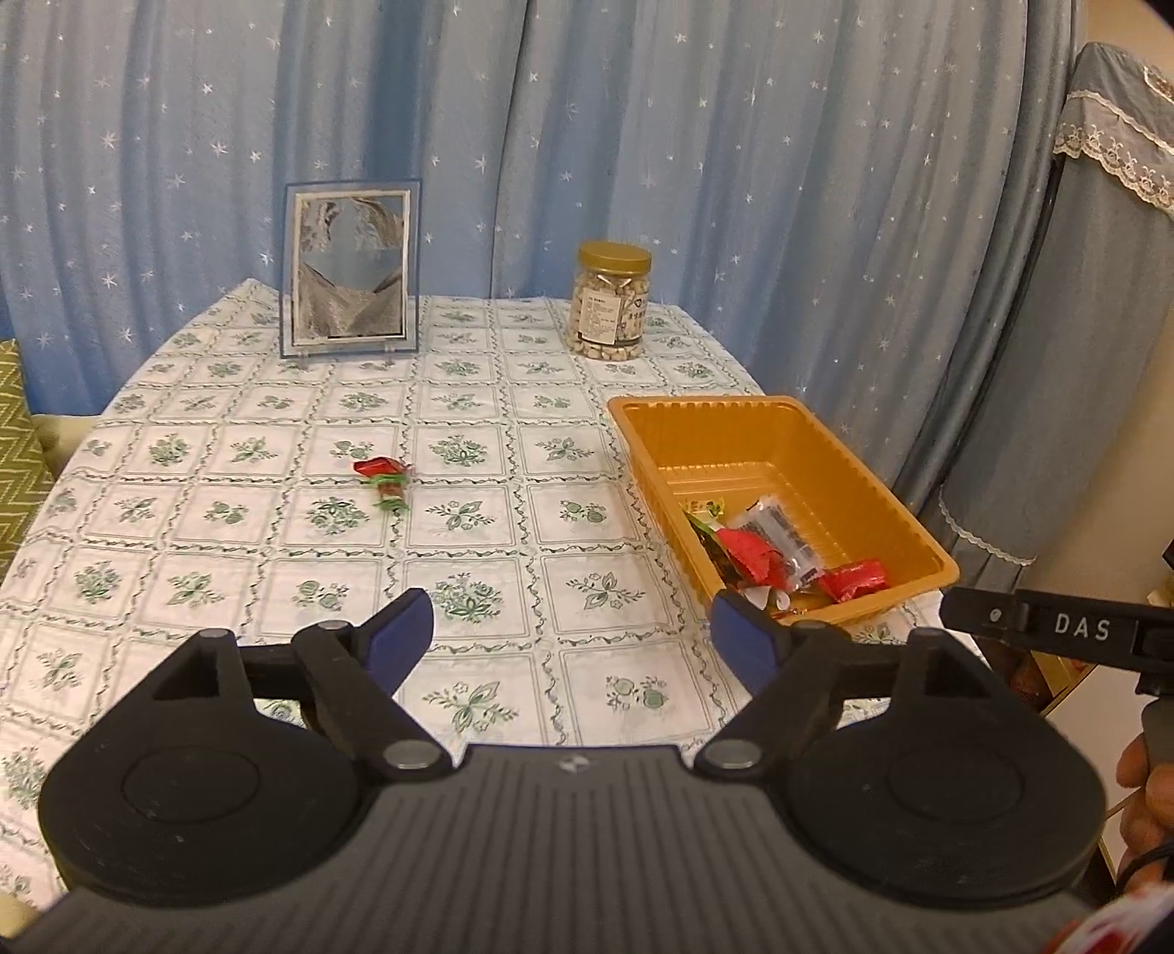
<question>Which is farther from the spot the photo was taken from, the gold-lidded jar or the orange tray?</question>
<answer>the gold-lidded jar</answer>
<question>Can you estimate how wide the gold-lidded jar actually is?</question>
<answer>9.4 cm</answer>
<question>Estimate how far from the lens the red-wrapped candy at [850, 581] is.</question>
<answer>37.2 cm</answer>
